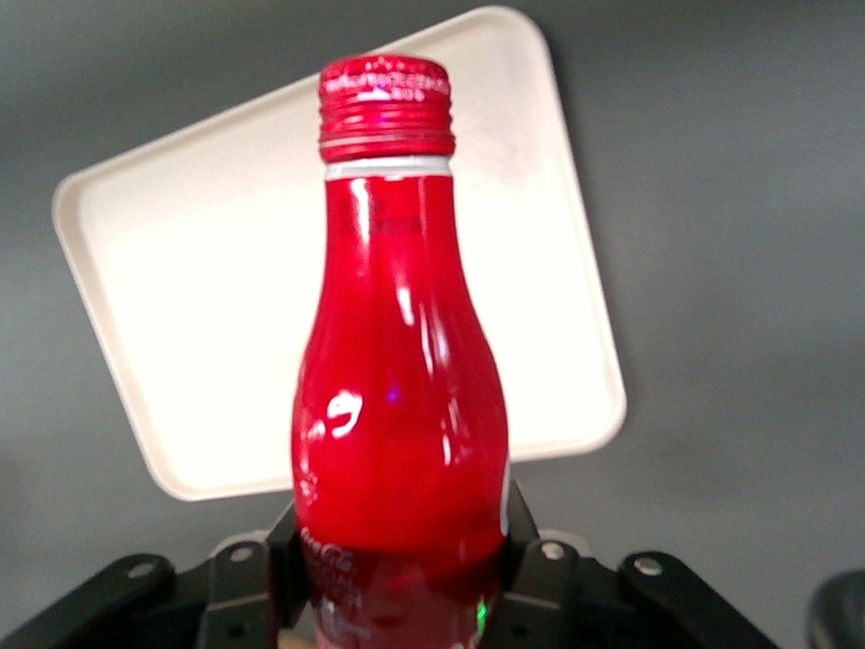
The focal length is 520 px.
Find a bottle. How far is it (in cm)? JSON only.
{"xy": [400, 422], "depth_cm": 10.5}
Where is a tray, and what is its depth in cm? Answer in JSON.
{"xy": [191, 235], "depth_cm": 37.3}
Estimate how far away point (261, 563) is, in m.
0.103
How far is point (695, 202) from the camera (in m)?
0.292
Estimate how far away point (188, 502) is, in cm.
43.2
